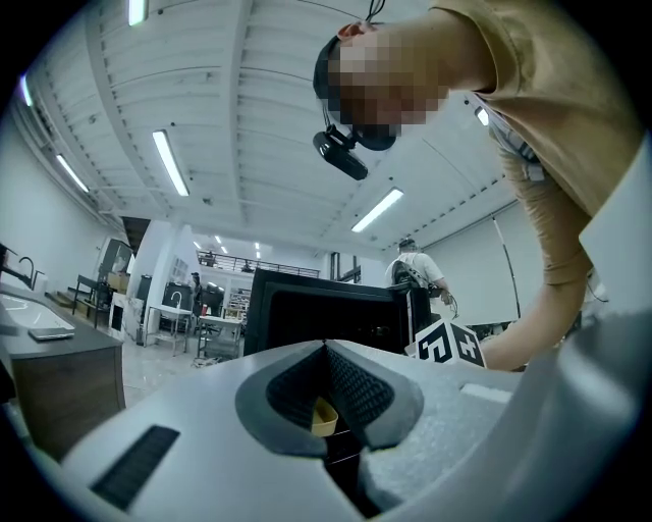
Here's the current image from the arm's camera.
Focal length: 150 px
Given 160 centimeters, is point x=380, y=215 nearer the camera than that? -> nope
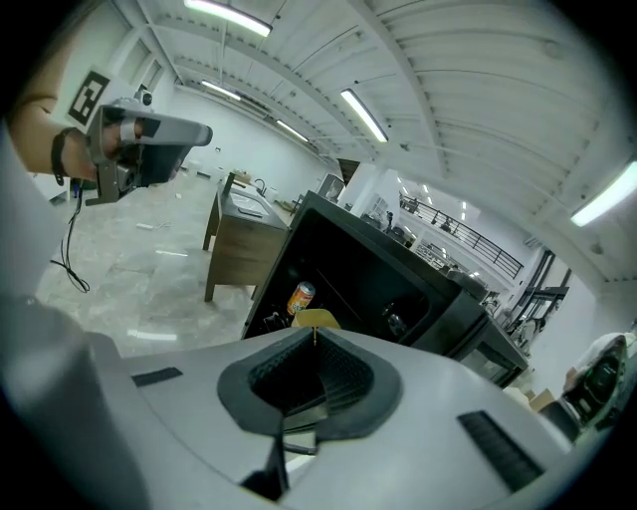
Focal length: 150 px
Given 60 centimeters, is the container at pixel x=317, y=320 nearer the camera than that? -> yep
